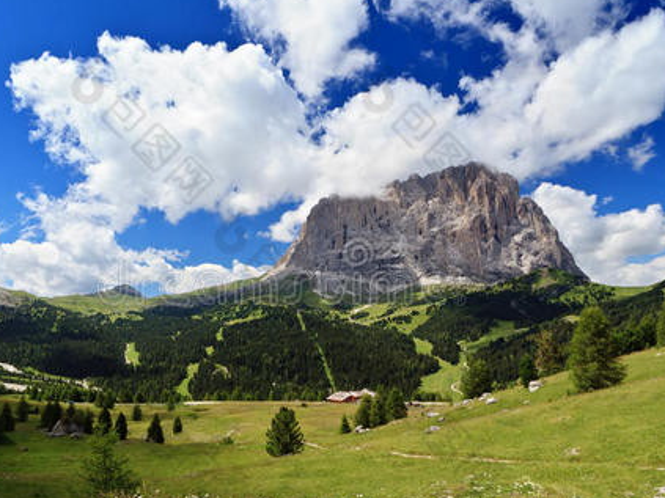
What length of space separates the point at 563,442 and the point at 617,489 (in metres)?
13.3

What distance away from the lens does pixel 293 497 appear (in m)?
30.2

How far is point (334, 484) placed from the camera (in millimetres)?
33220

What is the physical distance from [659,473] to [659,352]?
192 ft

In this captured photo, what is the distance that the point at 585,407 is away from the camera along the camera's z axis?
43.1 metres

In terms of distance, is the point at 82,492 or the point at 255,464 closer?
the point at 82,492

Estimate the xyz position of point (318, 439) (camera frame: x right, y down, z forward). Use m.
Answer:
(-3.43, 36.81, 72.88)

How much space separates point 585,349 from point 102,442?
58078 mm

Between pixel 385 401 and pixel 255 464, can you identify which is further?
pixel 385 401

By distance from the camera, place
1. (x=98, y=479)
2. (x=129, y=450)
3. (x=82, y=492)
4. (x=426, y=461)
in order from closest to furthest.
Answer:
(x=98, y=479) → (x=82, y=492) → (x=426, y=461) → (x=129, y=450)

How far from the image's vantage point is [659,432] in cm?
3281

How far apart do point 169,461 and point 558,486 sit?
53.5 m

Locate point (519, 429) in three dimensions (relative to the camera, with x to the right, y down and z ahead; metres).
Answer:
(18.86, 19.09, 42.57)

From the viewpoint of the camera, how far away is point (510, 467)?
3163 cm

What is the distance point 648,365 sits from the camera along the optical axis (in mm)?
64833

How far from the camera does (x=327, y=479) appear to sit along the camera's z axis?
115 ft

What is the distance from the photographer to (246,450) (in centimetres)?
6522

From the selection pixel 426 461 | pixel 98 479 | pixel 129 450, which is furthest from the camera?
pixel 129 450

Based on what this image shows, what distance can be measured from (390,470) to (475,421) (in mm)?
18522

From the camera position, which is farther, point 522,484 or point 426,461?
point 426,461

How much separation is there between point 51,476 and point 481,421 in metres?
51.5

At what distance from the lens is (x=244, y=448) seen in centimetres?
6680

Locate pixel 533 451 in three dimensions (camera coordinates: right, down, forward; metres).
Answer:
(17.24, 18.14, 36.17)
